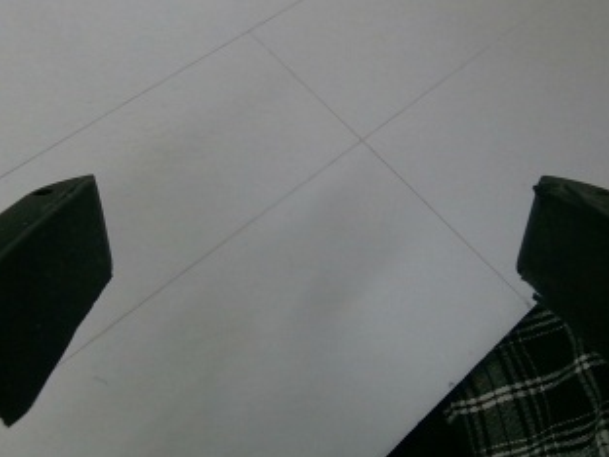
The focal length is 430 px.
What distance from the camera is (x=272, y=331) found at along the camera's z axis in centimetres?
17.5

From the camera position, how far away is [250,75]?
224mm

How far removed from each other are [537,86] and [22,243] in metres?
0.249

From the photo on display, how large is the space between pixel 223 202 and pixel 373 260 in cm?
7.3

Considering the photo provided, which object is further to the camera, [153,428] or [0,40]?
[0,40]

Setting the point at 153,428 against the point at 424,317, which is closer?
the point at 153,428

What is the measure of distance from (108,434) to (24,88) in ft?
0.579

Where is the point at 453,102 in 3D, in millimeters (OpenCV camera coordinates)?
(77, -66, 224)

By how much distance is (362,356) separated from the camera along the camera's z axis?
174 mm

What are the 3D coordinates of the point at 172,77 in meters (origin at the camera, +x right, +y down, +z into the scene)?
(-0.070, -0.080, 0.221)

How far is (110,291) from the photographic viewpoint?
17.7cm

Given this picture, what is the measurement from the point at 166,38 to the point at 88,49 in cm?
4.2

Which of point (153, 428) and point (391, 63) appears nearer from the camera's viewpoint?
point (153, 428)

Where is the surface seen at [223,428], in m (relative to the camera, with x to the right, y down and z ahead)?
(-0.031, 0.077, 0.160)

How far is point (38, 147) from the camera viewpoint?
201mm

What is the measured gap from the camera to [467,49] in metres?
0.238

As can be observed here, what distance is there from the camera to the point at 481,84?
0.229m

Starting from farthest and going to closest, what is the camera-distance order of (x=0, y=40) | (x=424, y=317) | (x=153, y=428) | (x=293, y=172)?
(x=0, y=40)
(x=293, y=172)
(x=424, y=317)
(x=153, y=428)

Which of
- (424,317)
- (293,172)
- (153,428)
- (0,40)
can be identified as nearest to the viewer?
(153,428)

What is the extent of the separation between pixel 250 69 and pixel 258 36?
24 millimetres

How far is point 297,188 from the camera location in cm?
20.1

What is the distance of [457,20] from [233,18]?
0.128m

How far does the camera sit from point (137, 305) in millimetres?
176
